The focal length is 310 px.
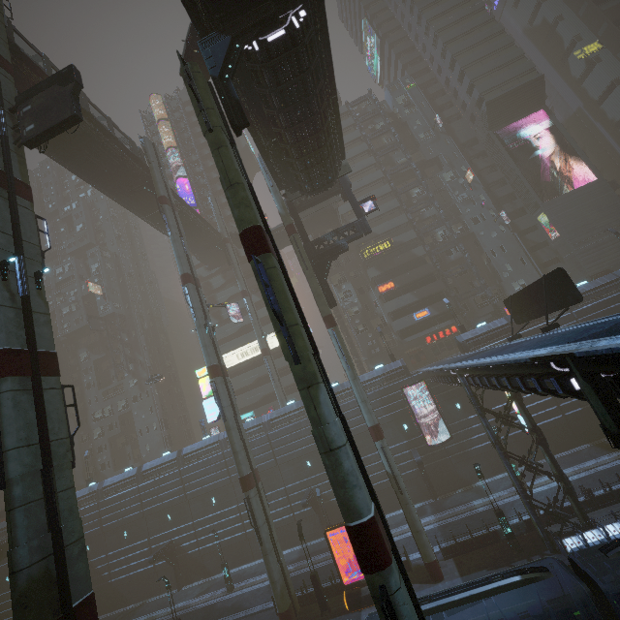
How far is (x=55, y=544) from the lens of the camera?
1033 cm

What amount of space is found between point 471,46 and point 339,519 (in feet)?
237

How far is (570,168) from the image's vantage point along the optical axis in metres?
50.0

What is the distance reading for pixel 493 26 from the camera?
167ft

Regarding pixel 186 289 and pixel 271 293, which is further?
pixel 186 289

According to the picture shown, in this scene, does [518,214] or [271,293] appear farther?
[518,214]

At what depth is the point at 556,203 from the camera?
4597 cm

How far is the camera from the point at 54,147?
26.9 metres

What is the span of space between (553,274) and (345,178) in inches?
732

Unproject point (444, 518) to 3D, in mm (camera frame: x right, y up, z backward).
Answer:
(11794, -18351, -27250)

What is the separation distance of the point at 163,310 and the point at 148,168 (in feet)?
156

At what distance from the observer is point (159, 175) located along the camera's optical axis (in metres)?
32.1

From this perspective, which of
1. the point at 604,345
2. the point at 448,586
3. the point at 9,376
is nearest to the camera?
the point at 604,345

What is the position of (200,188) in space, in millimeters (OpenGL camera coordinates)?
(-21780, 24083, -61406)

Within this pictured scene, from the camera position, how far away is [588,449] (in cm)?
2902

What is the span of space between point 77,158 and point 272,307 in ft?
104

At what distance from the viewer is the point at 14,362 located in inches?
452

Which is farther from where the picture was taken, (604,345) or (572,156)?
(572,156)

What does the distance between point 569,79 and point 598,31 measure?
756cm

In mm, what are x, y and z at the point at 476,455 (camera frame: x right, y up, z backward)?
(17108, -15013, -31922)

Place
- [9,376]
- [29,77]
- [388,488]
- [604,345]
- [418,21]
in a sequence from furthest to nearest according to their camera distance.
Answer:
[418,21] → [388,488] → [29,77] → [9,376] → [604,345]

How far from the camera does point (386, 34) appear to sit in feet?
205

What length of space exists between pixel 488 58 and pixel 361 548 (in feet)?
225
